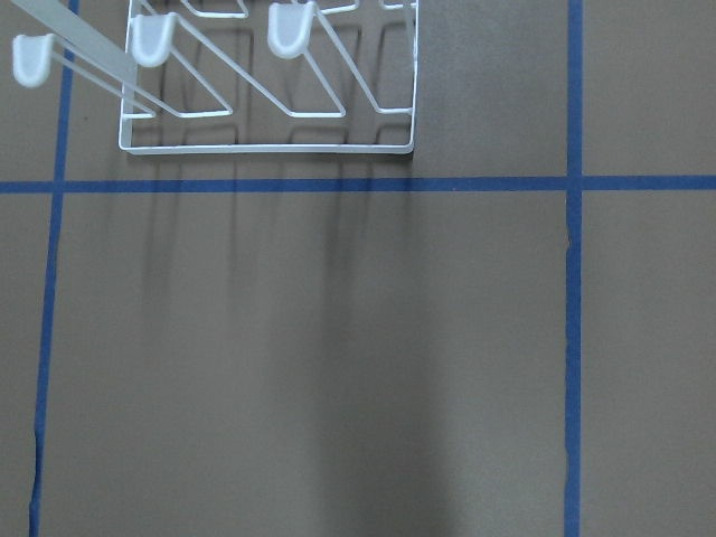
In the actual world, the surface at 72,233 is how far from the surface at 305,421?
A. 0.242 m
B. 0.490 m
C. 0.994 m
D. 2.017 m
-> A
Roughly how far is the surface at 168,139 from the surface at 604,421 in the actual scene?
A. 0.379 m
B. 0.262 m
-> A
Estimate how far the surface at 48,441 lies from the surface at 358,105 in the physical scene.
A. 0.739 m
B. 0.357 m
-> B
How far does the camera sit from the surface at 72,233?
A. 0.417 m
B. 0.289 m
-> A
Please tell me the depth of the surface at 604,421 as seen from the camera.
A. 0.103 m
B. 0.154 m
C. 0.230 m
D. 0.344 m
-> D
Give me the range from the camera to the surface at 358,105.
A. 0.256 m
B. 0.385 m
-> B
